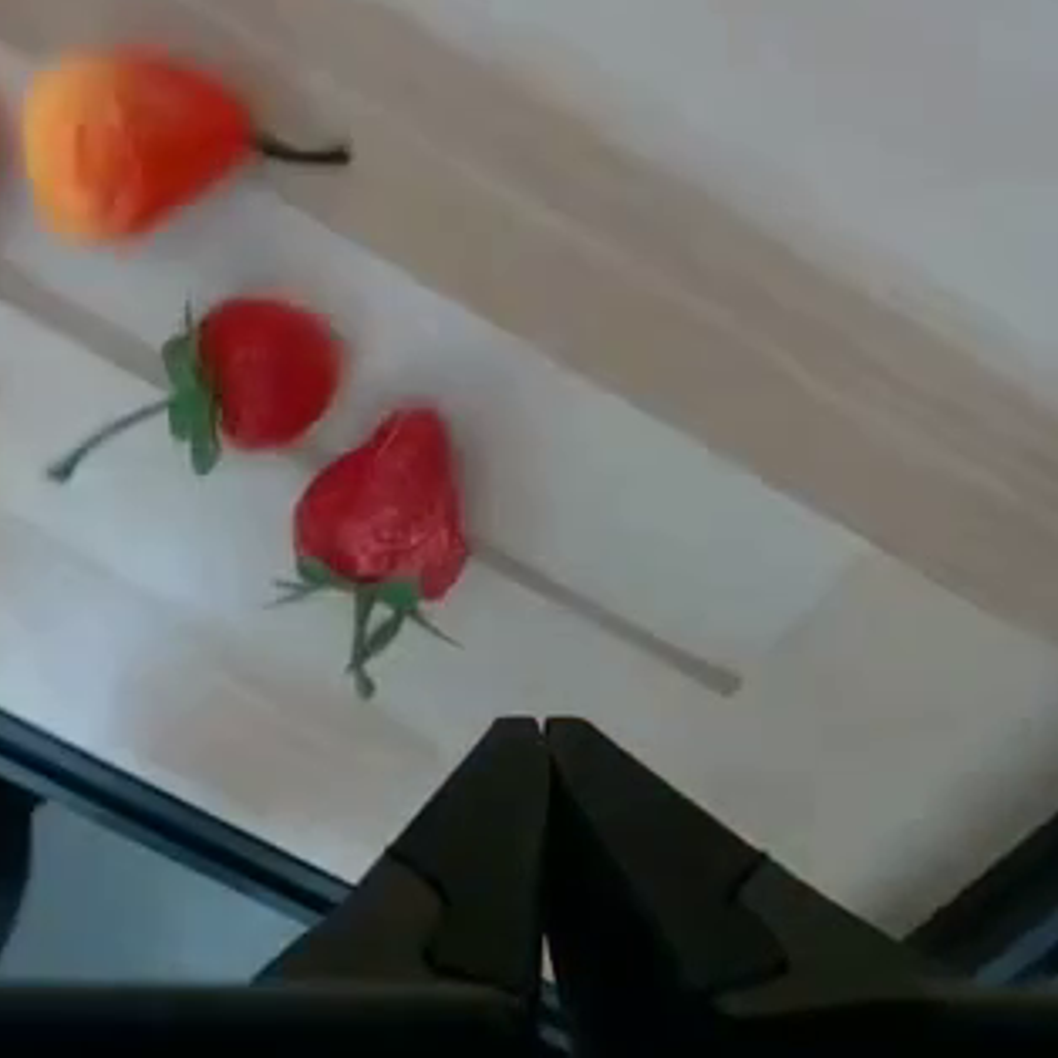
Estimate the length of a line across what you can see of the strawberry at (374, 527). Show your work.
True size ≈ 2.9 cm
Edge pixels: (325, 473), (439, 597)
Apparent size = √((439 - 325)² + (597 - 473)²) = 168 px
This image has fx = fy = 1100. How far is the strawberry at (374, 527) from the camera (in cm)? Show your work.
Depth = focal length × true size / apparent size = 1100 × 2.9 / 168 = 19.0 cm
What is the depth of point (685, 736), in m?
0.232
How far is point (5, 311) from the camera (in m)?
0.206
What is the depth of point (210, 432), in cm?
18.8
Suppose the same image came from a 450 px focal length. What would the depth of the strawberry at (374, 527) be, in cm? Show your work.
Depth = focal length × true size / apparent size = 450 × 2.9 / 168 = 7.8 cm
